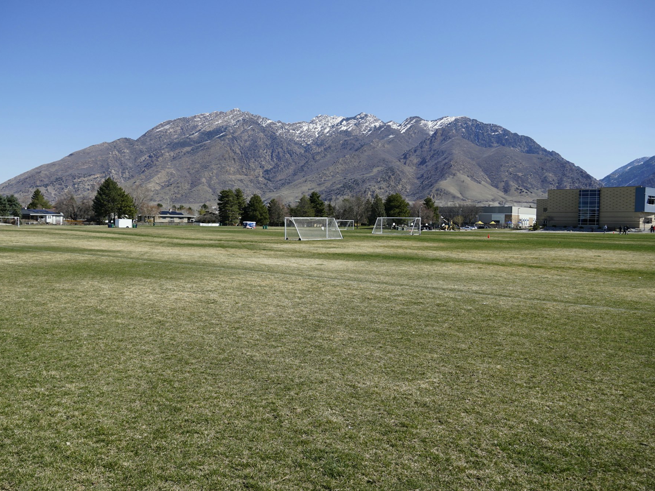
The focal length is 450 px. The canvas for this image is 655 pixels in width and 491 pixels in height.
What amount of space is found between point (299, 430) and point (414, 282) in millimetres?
10921

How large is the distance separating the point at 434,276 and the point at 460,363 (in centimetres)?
1029

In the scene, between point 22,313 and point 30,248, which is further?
point 30,248

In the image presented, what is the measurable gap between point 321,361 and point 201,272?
11.2m

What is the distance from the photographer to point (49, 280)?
13.4 meters

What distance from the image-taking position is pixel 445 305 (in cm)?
1060

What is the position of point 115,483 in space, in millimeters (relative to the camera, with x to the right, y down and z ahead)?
(-1560, 1754, 3289)

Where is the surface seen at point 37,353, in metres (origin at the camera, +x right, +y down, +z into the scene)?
(-4.02, 1.51, 6.15)

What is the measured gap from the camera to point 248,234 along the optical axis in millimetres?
59045

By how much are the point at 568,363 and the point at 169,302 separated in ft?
26.2

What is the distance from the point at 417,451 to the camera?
379 cm

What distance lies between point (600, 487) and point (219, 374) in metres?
4.00

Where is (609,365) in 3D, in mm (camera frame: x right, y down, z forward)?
(3778, 1621, 6232)

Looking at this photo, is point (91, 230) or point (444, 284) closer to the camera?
point (444, 284)

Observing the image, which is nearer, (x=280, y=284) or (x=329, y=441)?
(x=329, y=441)

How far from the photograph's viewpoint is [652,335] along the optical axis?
316 inches

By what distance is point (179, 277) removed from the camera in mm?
14710

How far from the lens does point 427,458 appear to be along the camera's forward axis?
370cm

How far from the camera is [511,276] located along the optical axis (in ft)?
55.0

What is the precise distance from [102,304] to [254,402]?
6.66 m

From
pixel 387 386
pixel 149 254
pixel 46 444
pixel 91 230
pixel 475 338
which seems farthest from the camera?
pixel 91 230

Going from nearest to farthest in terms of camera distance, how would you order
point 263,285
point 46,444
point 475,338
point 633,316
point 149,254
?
point 46,444 → point 475,338 → point 633,316 → point 263,285 → point 149,254

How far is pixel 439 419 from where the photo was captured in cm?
442
